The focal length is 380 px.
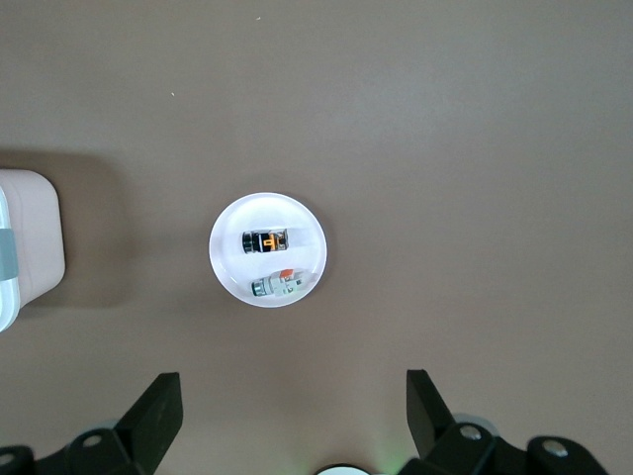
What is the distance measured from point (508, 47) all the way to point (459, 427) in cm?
59.2

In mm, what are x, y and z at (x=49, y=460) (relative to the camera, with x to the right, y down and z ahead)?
(-74, 61, 105)

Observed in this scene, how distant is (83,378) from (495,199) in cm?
76.0

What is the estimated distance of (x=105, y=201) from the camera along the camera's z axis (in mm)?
609

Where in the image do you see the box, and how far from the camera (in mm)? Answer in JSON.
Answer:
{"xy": [31, 237], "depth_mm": 523}

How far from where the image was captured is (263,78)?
56.3 centimetres

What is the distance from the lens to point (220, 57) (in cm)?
56.0

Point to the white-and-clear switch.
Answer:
(277, 285)

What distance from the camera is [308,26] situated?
54.7 centimetres

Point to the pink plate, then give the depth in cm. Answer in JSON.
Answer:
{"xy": [226, 259], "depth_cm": 61.5}

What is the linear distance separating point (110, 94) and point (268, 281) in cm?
37.3

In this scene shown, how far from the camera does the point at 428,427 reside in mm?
117

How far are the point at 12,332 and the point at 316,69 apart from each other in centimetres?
67.7

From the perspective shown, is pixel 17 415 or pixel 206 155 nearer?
pixel 206 155

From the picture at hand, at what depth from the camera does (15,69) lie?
0.574 m

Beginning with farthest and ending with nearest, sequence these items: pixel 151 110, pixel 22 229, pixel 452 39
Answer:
pixel 151 110, pixel 452 39, pixel 22 229

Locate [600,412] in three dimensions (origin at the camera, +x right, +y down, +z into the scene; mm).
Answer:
(483, 296, 650)

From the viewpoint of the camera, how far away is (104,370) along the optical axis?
670mm

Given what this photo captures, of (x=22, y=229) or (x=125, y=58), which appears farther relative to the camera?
(x=125, y=58)

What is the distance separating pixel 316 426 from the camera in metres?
0.677
